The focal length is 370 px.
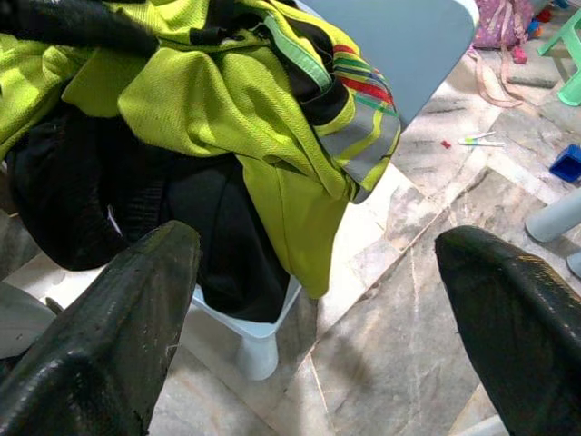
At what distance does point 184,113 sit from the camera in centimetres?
22.9

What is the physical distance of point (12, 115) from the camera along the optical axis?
250mm

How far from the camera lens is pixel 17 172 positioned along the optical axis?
25.0 centimetres

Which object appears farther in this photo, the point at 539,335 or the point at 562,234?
the point at 562,234

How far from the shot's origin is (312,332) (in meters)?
0.811

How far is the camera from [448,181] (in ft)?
3.403

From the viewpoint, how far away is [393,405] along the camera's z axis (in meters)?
0.762

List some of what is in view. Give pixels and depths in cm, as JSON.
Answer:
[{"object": "marble floor", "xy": [399, 263], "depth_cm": 90.6}]

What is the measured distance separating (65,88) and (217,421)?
683 mm

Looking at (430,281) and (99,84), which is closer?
(99,84)

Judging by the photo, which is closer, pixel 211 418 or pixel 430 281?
pixel 211 418

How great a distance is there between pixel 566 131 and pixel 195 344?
4.296 ft

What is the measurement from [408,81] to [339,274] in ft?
1.819

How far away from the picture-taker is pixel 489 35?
127.1 centimetres

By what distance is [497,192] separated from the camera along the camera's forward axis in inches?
40.80

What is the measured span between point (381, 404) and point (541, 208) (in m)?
0.722

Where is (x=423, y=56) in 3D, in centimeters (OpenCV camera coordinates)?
(13.9, -17.0, 38.0)

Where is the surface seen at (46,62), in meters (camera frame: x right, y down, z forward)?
(-0.166, -0.105, 0.241)
